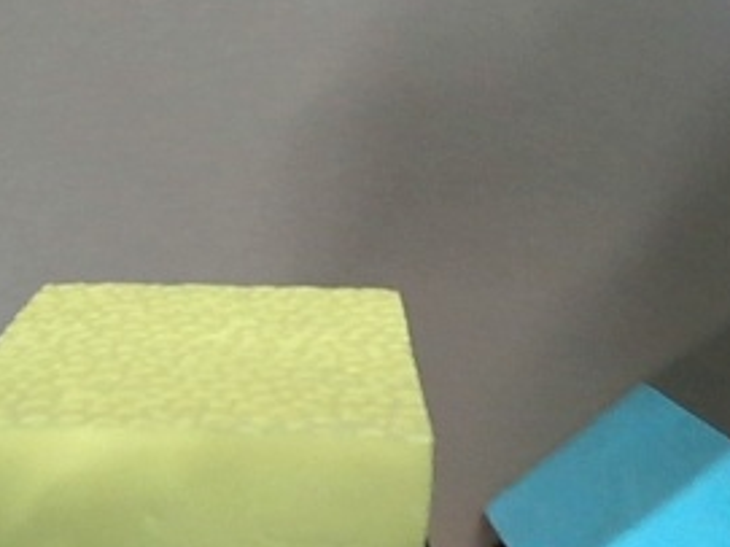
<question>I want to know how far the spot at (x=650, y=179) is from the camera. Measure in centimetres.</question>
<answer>Approx. 29.9 centimetres</answer>
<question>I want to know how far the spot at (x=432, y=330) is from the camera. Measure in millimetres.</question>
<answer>Approx. 300 millimetres</answer>
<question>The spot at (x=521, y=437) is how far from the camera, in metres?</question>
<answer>Approx. 0.307 metres</answer>
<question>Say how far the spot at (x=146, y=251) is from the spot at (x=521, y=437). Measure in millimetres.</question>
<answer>Approx. 119 millimetres</answer>
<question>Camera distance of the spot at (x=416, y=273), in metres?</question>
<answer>Approx. 0.297 metres</answer>
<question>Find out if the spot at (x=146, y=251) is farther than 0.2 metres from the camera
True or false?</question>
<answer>True</answer>
